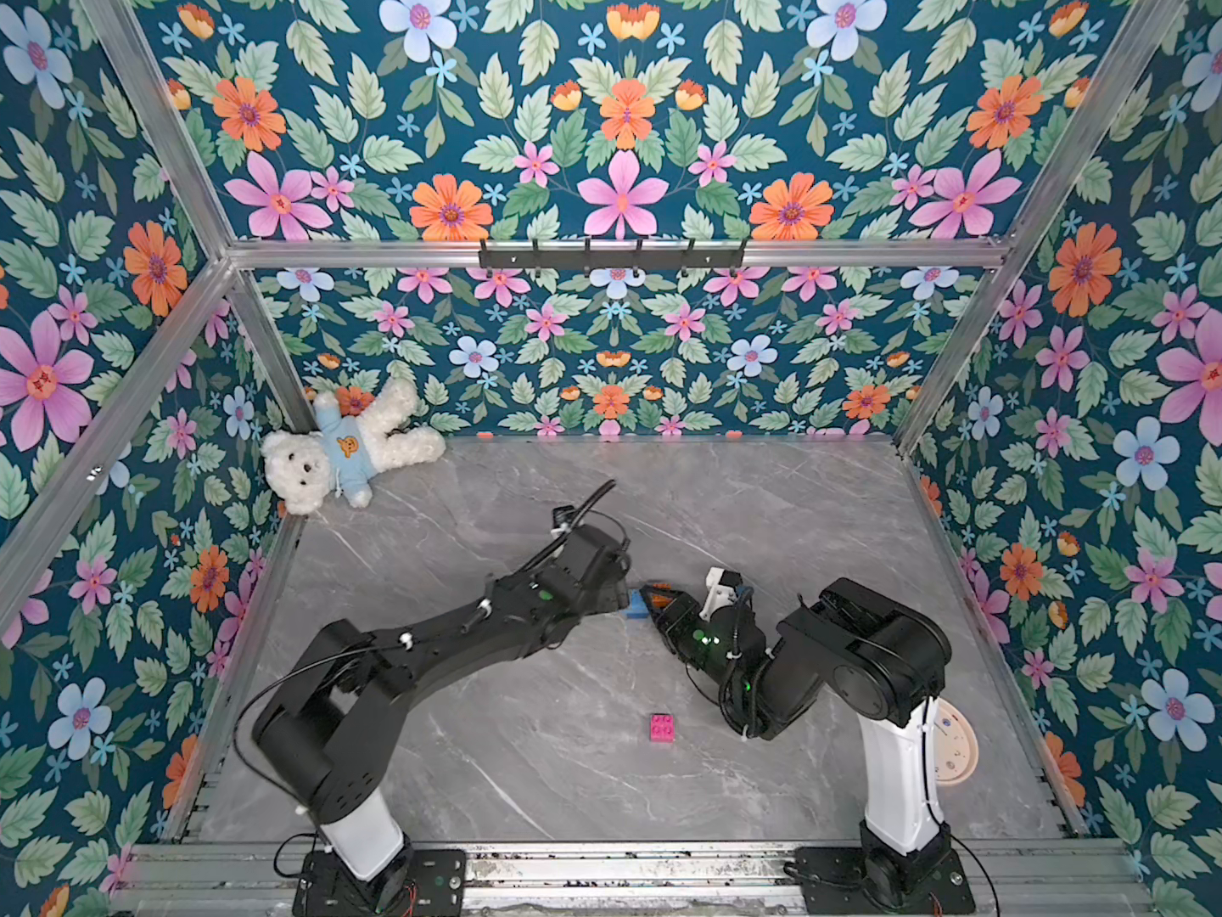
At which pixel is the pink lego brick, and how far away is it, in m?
(664, 727), 0.858 m
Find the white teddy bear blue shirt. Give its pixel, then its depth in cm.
(339, 455), 109.9 cm
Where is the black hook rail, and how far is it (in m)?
(636, 259), 0.931 m
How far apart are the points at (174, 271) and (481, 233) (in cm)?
43.1
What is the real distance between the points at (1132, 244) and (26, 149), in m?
1.25
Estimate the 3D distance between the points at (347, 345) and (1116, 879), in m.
1.35
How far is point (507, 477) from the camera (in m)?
1.17
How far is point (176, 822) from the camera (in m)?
0.84
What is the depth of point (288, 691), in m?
0.48
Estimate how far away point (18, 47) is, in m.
0.63
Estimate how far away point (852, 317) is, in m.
1.06
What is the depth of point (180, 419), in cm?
88.6
